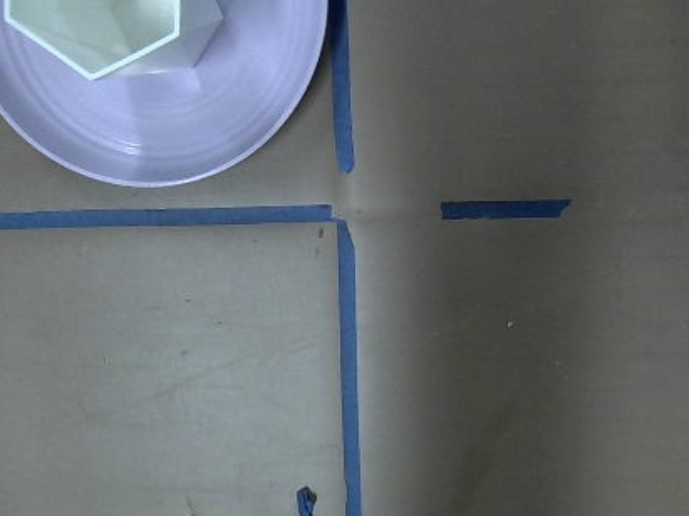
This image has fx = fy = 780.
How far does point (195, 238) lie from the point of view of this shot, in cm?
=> roughly 46.5 centimetres
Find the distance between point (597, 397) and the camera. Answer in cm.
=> roughly 46.2 centimetres
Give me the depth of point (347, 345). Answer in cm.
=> roughly 46.8 centimetres
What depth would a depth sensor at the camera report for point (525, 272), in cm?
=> roughly 45.3 centimetres
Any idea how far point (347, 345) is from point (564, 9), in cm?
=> roughly 22.8 centimetres
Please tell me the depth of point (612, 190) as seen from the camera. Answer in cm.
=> roughly 44.2 centimetres
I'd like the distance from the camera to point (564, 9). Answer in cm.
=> roughly 42.9 centimetres
